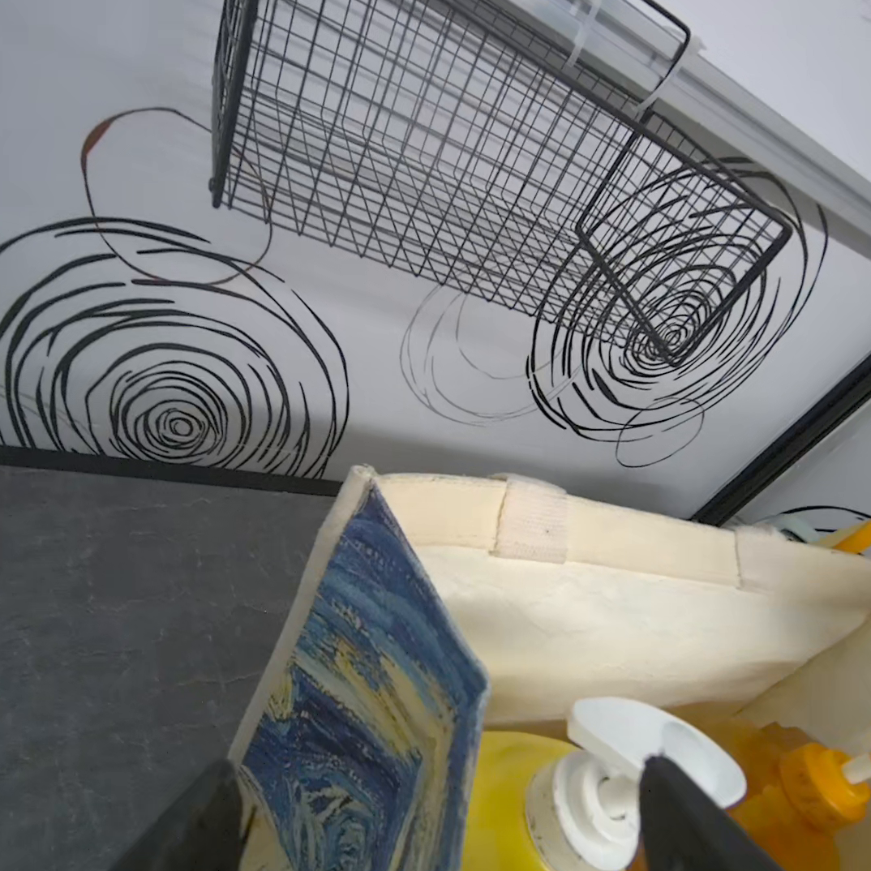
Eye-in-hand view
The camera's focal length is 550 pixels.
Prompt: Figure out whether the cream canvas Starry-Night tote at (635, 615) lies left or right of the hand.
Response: The answer is right.

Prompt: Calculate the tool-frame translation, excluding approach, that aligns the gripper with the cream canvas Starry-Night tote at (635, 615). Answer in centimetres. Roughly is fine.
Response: Go 10 centimetres to the right and 9 centimetres down.

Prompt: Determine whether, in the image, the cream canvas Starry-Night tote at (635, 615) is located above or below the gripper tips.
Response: The cream canvas Starry-Night tote at (635, 615) appears above the gripper tips in the image.

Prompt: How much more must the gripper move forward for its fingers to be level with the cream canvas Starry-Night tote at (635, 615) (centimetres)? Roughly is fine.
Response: 15 centimetres more.

